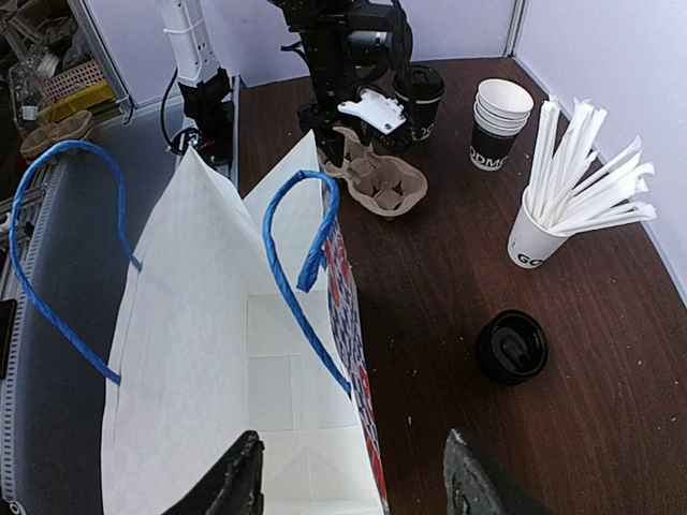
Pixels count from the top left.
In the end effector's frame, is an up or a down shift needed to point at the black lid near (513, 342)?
down
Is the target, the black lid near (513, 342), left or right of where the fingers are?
right
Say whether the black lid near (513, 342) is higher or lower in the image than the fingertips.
higher
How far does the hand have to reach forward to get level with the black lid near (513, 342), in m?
roughly 0.271 m
